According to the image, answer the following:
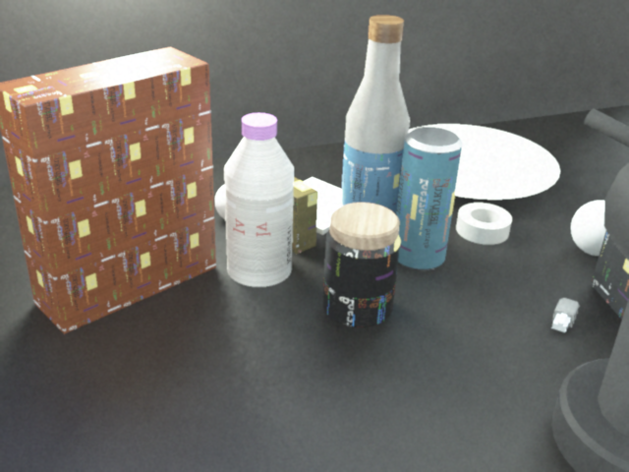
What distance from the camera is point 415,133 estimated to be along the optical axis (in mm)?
686

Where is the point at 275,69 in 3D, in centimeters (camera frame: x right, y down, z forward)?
(-4.9, -20.9, 93.1)

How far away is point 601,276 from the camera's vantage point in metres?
0.702

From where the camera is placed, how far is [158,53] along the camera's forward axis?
633 millimetres

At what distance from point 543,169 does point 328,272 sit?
0.396 meters

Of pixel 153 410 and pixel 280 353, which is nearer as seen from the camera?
pixel 153 410

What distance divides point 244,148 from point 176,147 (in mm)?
59

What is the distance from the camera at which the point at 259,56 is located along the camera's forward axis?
3.000 ft

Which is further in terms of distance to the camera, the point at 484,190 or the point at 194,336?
the point at 484,190

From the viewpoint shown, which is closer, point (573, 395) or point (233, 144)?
point (573, 395)

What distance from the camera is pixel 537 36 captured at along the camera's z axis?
1.057 meters

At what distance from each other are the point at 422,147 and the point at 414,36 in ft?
1.211

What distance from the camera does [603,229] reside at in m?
0.733

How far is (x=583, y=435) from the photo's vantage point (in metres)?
0.505

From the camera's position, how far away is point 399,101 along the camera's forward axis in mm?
680

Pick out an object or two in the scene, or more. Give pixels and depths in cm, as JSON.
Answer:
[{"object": "can", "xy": [427, 196], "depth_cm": 68.4}, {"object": "plug", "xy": [564, 314], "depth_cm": 65.8}]

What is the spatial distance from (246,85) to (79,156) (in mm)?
393

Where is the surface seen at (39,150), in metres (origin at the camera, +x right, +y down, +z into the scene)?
(-0.201, -0.062, 0.543)
